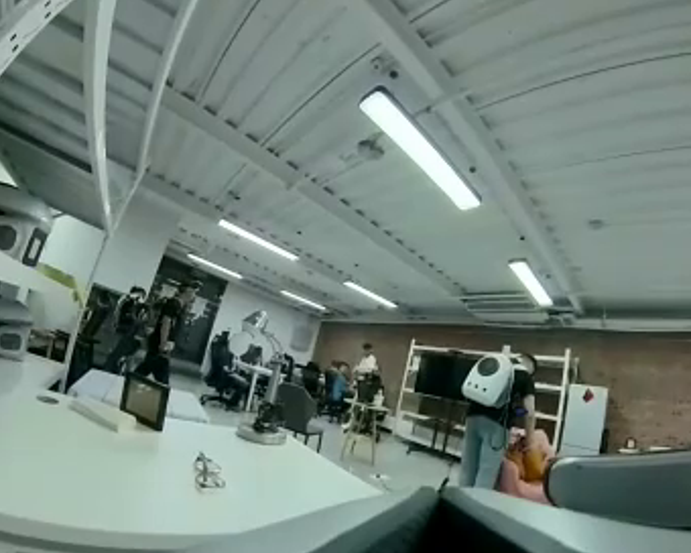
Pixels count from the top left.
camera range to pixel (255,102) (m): 2.56
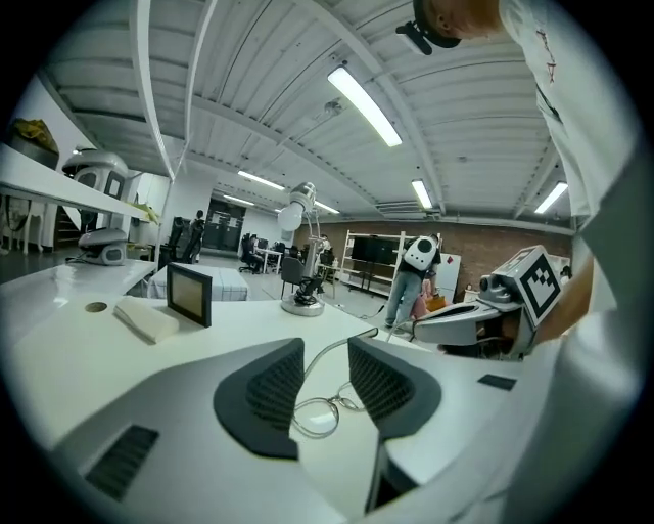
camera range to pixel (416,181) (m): 2.31
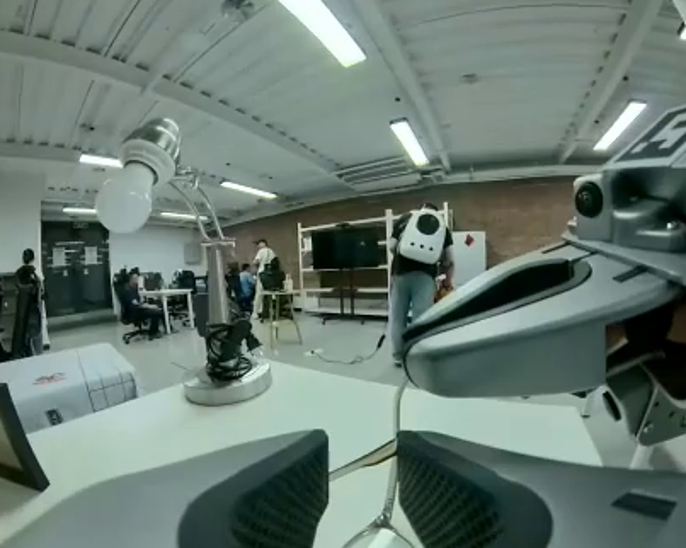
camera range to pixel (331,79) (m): 2.29
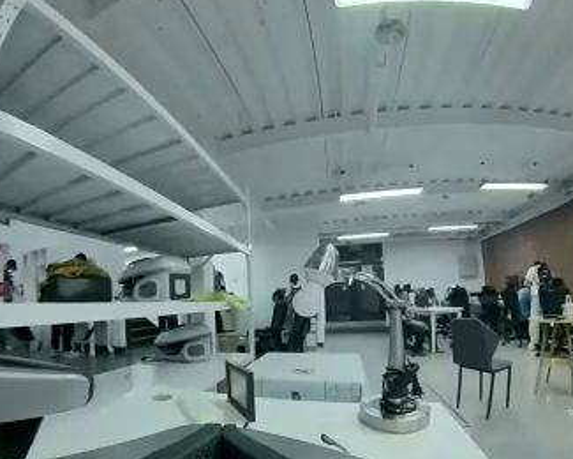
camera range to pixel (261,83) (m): 2.33
